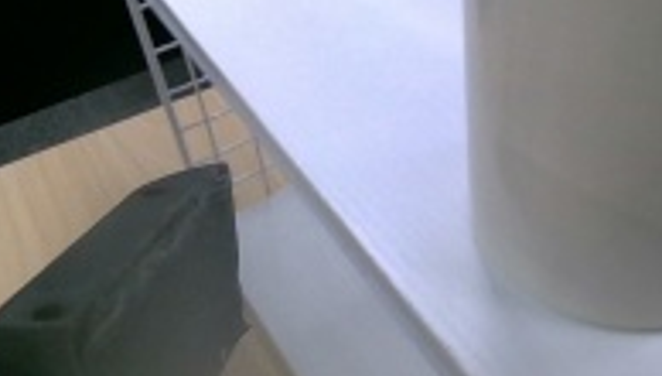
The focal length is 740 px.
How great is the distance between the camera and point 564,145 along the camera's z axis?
0.14 metres

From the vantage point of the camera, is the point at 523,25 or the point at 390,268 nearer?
the point at 523,25

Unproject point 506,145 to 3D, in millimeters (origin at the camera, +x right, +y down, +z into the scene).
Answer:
(36, -9, 148)

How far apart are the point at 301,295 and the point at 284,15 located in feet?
0.63

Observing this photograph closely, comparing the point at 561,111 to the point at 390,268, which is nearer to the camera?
the point at 561,111

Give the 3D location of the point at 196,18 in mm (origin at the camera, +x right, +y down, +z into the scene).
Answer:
(-49, -64, 290)

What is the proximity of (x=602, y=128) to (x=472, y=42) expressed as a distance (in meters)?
0.04

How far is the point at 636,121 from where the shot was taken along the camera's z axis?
123 mm

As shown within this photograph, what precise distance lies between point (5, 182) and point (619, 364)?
50.1 cm

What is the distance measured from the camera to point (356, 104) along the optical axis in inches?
9.33

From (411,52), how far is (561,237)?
0.393 feet

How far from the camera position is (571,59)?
0.404 feet

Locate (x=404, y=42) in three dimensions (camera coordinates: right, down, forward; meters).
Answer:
(0.026, -0.051, 0.258)

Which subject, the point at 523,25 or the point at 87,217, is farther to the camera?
the point at 87,217

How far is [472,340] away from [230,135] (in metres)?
0.42

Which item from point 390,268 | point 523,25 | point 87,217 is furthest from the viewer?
point 87,217

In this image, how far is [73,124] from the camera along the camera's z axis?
1.60 meters

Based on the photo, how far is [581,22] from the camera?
0.386 feet

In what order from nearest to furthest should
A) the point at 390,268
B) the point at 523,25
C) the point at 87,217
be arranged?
1. the point at 523,25
2. the point at 390,268
3. the point at 87,217

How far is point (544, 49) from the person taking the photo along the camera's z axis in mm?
126

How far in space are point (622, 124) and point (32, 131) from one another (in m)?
1.63

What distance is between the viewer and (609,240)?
0.470 ft

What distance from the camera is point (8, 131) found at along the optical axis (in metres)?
1.63
